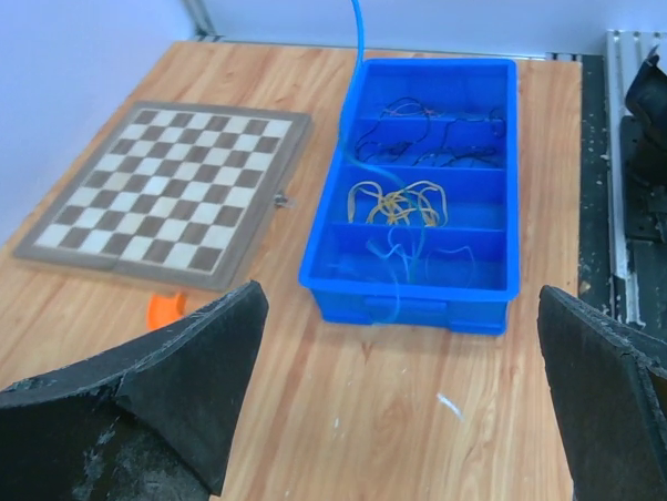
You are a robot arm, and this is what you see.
**Question:** Find the true width of the blue bin @ (x=448, y=268). I need it in cm.
**Answer:** 19.8

**Question:** What's the distance between the checkerboard @ (x=157, y=215) and the blue bin @ (x=448, y=268)? I need it in cm.
**Answer:** 35.7

**Question:** What's the z-distance of the checkerboard @ (x=157, y=215) from the camera? I need it in cm.
**Answer:** 57.9

**Question:** The blue bin @ (x=448, y=268) is how far from the camera? I need it in cm.
**Answer:** 51.8

